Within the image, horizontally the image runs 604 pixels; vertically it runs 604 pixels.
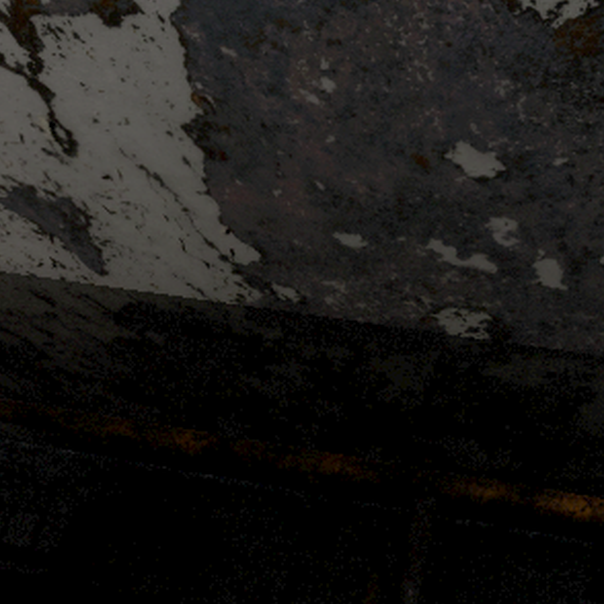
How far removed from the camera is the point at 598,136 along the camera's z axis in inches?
162

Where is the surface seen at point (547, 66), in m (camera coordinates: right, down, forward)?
(1.41, -1.29, 3.86)

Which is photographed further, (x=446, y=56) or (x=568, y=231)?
(x=568, y=231)

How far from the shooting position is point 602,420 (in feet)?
24.9

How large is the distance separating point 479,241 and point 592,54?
1.86 m

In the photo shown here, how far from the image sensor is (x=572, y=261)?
520 centimetres

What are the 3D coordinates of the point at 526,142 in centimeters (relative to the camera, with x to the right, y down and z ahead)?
(148, -100, 435)

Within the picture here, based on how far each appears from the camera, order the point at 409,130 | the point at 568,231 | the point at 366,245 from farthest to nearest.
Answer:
the point at 366,245, the point at 568,231, the point at 409,130

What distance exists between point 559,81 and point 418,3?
2.94ft

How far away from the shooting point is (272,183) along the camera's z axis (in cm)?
554

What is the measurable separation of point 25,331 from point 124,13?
661 centimetres

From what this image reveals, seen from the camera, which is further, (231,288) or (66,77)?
(231,288)

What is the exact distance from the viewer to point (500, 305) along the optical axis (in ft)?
19.8

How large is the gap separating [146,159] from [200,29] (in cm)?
150

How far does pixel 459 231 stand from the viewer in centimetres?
532

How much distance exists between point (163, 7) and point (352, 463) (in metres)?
2.91

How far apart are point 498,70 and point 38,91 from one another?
3288mm

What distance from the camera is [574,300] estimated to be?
5641 mm

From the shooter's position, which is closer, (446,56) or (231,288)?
(446,56)

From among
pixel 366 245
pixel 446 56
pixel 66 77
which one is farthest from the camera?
pixel 366 245

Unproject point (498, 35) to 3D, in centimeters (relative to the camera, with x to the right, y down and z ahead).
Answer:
(110, -141, 381)

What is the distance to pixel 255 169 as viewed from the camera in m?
5.46

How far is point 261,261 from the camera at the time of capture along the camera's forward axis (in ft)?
21.7
